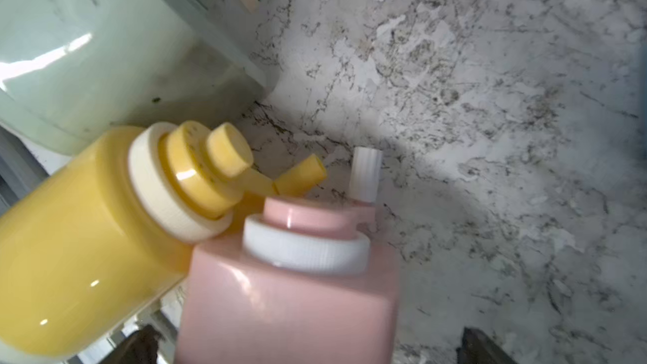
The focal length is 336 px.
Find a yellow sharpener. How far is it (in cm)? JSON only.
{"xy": [62, 244], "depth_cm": 8.3}
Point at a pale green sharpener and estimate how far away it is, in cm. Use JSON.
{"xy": [72, 36], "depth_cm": 8.6}
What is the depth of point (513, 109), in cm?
13.7
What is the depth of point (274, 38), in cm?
16.4
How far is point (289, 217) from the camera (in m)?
0.08
